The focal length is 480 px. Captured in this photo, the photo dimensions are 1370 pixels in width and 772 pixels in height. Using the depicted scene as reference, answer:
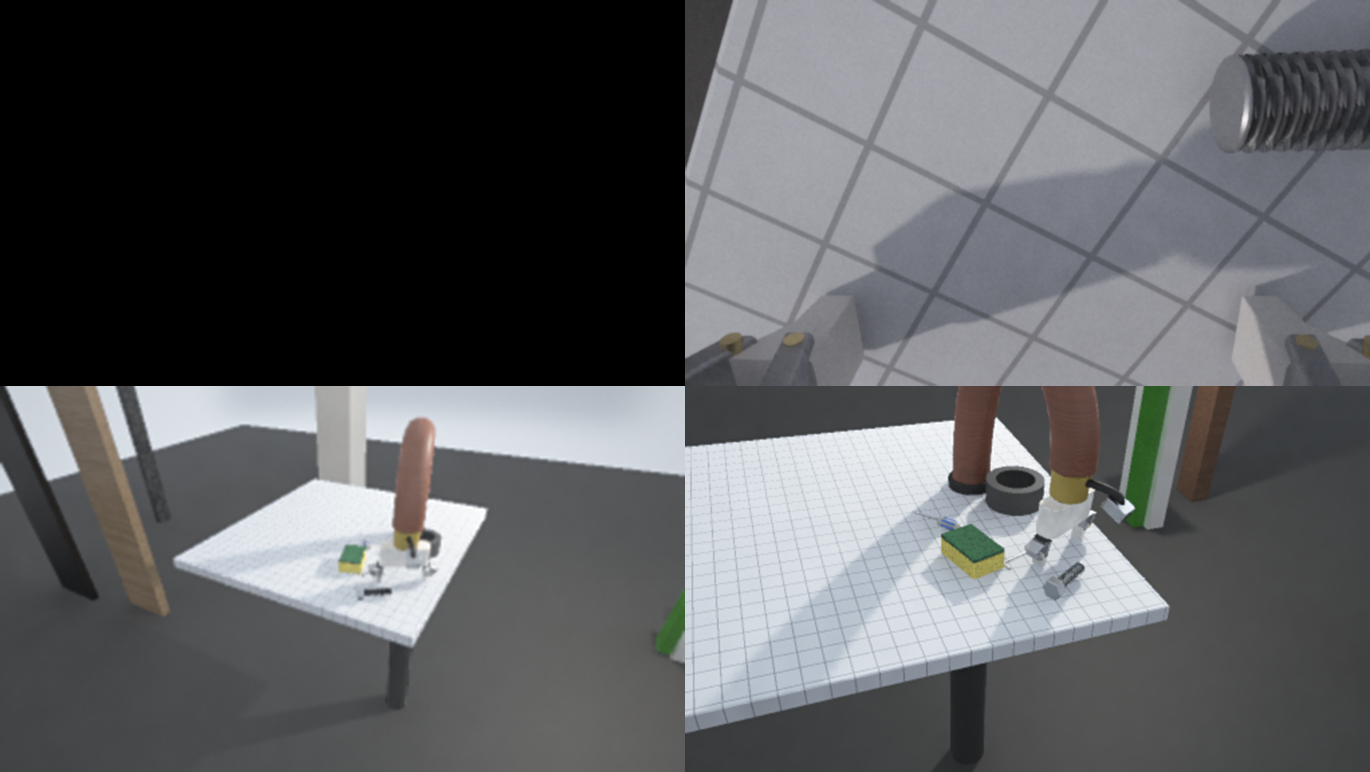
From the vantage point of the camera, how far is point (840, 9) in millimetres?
104

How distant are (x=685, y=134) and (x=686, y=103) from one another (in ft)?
0.219

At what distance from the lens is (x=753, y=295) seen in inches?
5.37

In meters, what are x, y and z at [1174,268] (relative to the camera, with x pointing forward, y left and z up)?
(0.131, -0.040, -0.020)

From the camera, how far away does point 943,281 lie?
0.438 feet

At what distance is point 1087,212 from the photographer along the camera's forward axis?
0.124 m

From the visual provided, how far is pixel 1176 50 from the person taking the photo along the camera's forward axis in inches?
4.21

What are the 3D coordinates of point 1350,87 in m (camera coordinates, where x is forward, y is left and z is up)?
(0.087, -0.058, 0.019)

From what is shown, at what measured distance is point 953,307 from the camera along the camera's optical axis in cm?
13.7

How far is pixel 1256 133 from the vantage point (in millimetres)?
90

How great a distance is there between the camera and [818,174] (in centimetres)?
12.0

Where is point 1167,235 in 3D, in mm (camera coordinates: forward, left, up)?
(126, -37, -11)

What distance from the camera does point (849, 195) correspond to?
4.84 inches
